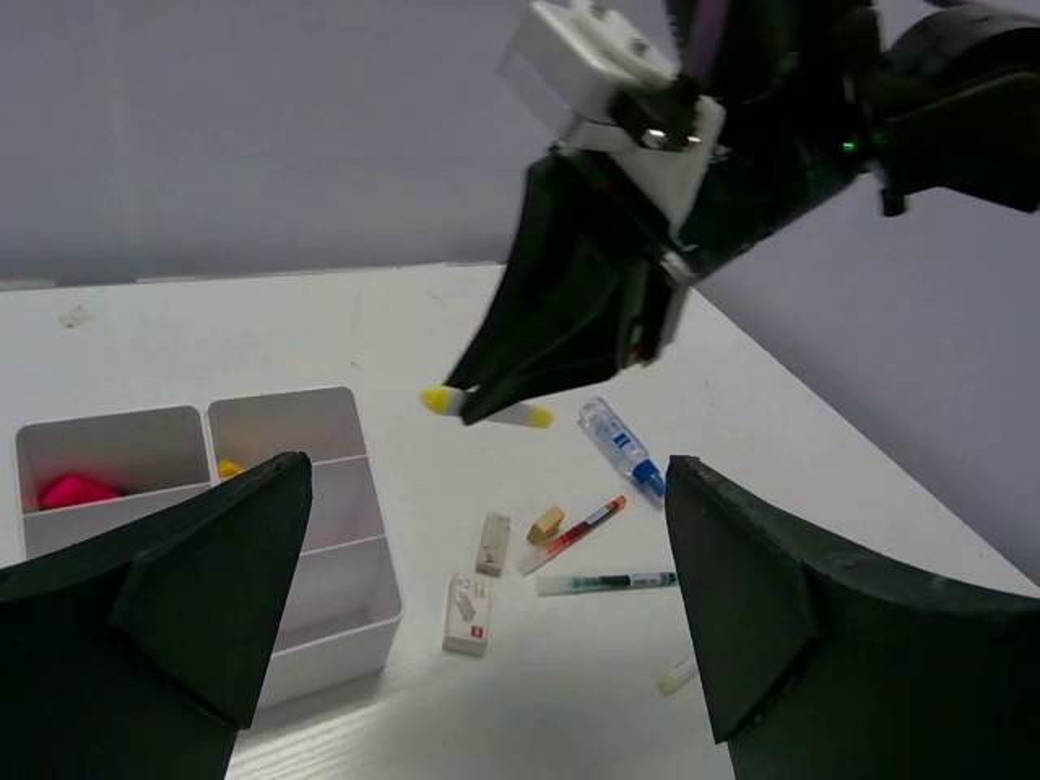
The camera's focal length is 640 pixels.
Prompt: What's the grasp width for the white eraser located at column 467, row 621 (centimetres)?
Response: Around 3.0 centimetres, I'd say.

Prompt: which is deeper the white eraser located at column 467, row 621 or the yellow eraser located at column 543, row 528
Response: I think the yellow eraser.

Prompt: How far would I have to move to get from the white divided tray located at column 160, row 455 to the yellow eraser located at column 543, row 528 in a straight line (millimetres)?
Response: approx 296 millimetres

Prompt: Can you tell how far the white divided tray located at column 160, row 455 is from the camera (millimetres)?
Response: The camera is 405 millimetres from the white divided tray located at column 160, row 455.

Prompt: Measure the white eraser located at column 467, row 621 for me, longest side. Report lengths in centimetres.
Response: I'd guess 5.6 centimetres.

